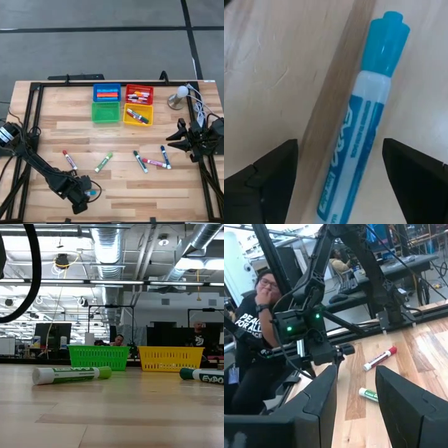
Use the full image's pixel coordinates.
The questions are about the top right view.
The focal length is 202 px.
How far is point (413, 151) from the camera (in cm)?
8.8
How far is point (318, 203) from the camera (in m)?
0.109
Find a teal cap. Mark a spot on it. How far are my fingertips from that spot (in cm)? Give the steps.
Where the fingertips would meet: at (342, 149), depth ≈ 11.0 cm
Teal cap: at (385, 47), depth ≈ 8.7 cm
Forward = object depth - fingertip depth = 8.7 - 11.0 = -2.3 cm
Right of the fingertips ≈ 1.7 cm
Down from the fingertips ≈ -4.8 cm
Straight-line distance = sqrt(forward^2 + right^2 + down^2) = sqrt((-2.3)^2 + 1.7^2 + (-4.8)^2) = 5.6 cm
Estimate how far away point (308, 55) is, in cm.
9.6
